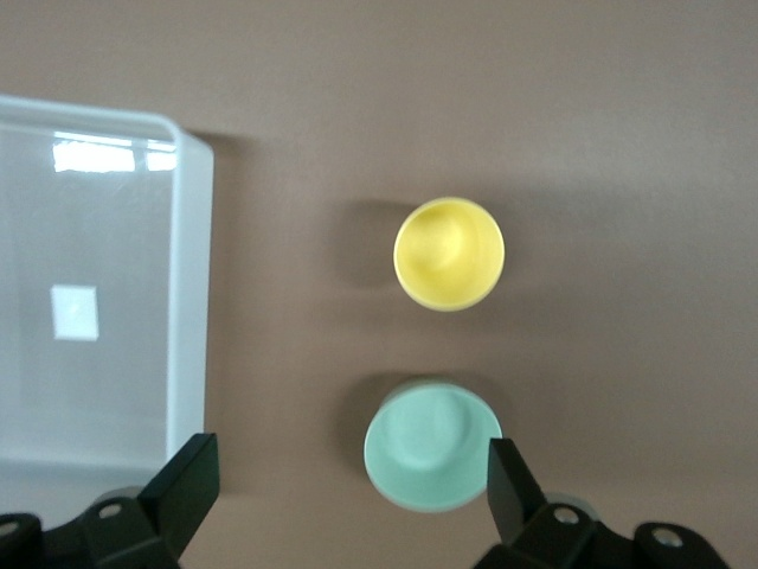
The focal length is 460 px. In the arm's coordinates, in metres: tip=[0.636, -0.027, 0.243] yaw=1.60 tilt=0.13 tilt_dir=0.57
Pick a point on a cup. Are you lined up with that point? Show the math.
Cup: pixel (448, 255)
Spot straight below the gripper: (352, 305)
Gap right in the image ≈ 0.084 m
Gap up in the image ≈ 0.043 m
Image right, in the arm's axes = (cos(yaw), sin(yaw)) = (cos(1.60), sin(1.60)) = (-0.029, 1.000)
Image up, in the arm's axes = (-sin(yaw), cos(yaw)) = (-1.000, -0.029)
Move = gap right × image right + gap up × image up = 0.084 × (-0.029, 1.000) + 0.043 × (-1.000, -0.029) = (-0.045, 0.083) m
Target = tip + move = (0.636, -0.027) + (-0.045, 0.083) = (0.591, 0.056) m
Length of the move = √((-0.045)² + 0.083²) = 0.094 m
Lined up (within 0.02 m)? 0.094 ≥ 0.02, so no
